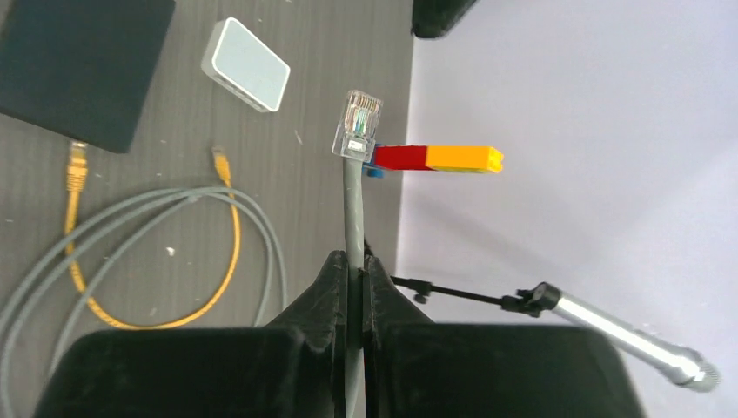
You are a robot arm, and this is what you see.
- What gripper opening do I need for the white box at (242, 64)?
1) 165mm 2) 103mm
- 2)
